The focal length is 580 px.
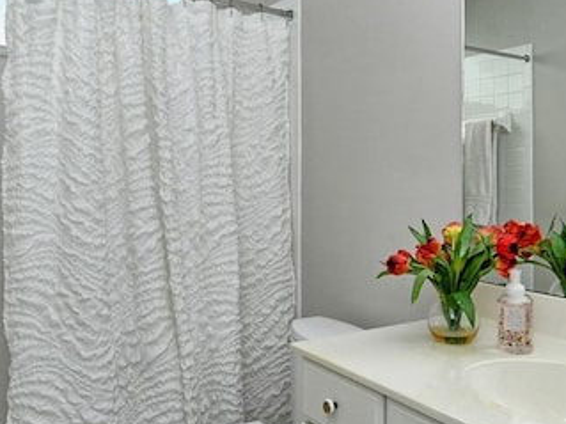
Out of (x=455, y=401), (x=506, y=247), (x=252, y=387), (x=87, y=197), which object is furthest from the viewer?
(x=252, y=387)

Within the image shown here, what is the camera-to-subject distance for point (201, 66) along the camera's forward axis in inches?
81.4

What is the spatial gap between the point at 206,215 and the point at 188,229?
0.08 metres

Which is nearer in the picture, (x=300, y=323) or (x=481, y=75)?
(x=481, y=75)

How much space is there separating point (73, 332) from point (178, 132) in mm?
710

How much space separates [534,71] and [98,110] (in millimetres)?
1310

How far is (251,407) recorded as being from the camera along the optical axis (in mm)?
2242

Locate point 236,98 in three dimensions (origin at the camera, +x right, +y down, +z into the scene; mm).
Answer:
(-161, -420, 2191)

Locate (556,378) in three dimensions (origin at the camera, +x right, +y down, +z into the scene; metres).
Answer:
(0.56, 0.34, 1.11)

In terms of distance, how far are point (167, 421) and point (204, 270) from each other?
1.70 feet

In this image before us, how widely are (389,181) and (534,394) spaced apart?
0.89 m

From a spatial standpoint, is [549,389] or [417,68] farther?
[417,68]

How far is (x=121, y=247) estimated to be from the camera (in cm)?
196

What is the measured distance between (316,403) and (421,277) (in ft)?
1.20

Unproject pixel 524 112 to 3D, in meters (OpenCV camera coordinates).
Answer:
(0.62, -0.26, 1.42)

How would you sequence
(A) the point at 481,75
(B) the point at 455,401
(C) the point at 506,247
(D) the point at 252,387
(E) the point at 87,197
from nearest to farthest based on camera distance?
(B) the point at 455,401, (C) the point at 506,247, (A) the point at 481,75, (E) the point at 87,197, (D) the point at 252,387

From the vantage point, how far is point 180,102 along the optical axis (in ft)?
6.64

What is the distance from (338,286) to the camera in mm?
2099

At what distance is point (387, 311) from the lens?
1.84 metres

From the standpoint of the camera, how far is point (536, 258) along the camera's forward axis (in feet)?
4.49

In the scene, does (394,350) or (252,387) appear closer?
(394,350)

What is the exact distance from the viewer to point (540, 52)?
4.52 ft

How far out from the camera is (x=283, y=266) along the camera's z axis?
2.27 m
